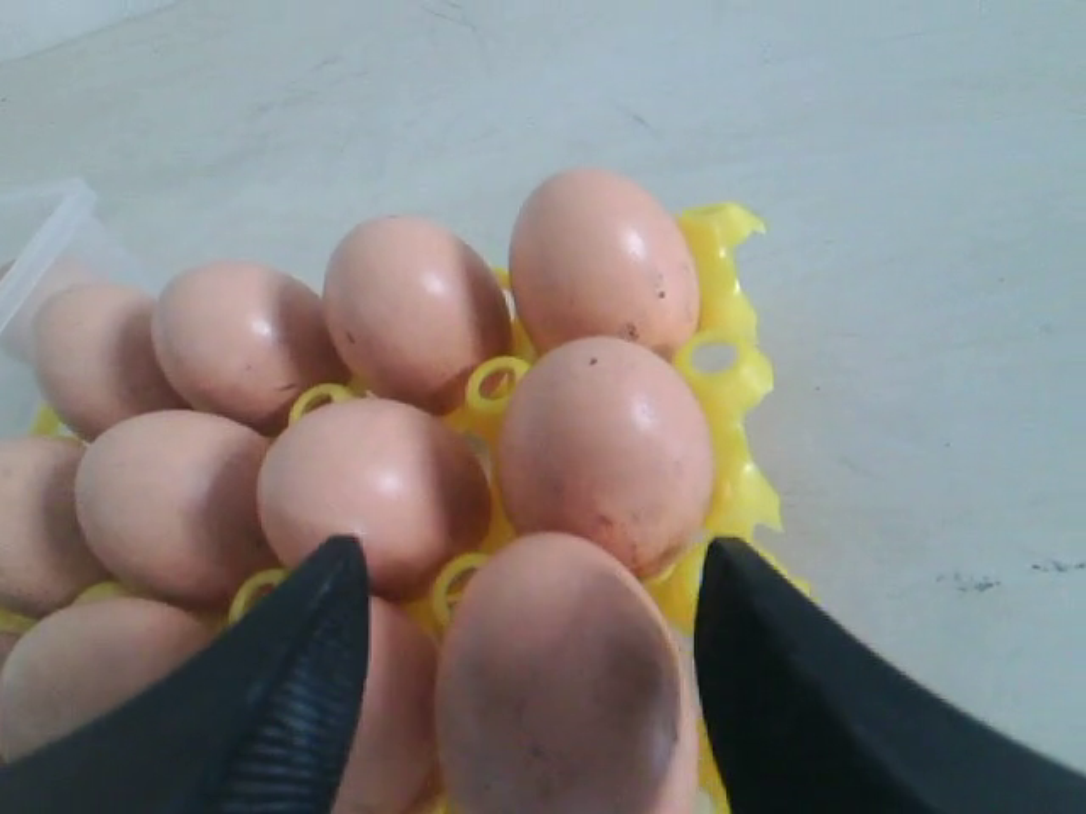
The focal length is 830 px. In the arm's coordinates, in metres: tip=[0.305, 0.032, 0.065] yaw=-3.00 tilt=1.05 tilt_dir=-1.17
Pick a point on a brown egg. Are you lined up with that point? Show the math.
Brown egg: at (559, 697)
Going straight down, the gripper lands at: (550, 605)
Gap right in the picture: about 0.001 m
Gap up in the picture: about -0.013 m
Picture right, in the arm's axes = (cos(yaw), sin(yaw)) = (cos(-3.00), sin(-3.00)) = (-0.990, -0.141)
Picture up, in the arm's axes = (-sin(yaw), cos(yaw)) = (0.141, -0.990)
Move = gap right * picture right + gap up * picture up = 0.001 * (-0.990, -0.141) + (-0.013) * (0.141, -0.990) = (-0.003, 0.013) m
Target = tip + move = (0.305, 0.032) + (-0.003, 0.013) = (0.302, 0.045) m
Length of the move = sqrt((-0.003)^2 + 0.013^2) = 0.013 m
Lined up (within 0.02 m)? 0.013 < 0.02, so yes
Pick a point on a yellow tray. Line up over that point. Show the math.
Yellow tray: at (730, 365)
Going straight down, the gripper lands at: (550, 605)
Gap right in the picture: about 0.028 m
Gap up in the picture: about 0.061 m
Picture right, in the arm's axes = (cos(yaw), sin(yaw)) = (cos(-3.00), sin(-3.00)) = (-0.990, -0.141)
Picture up, in the arm's axes = (-sin(yaw), cos(yaw)) = (0.141, -0.990)
Move = gap right * picture right + gap up * picture up = 0.028 * (-0.990, -0.141) + 0.061 * (0.141, -0.990) = (-0.019, -0.064) m
Target = tip + move = (0.305, 0.032) + (-0.019, -0.064) = (0.286, -0.032) m
Length of the move = sqrt((-0.019)^2 + (-0.064)^2) = 0.067 m
Lined up before the move (within 0.02 m)? 0.067 >= 0.02, so no
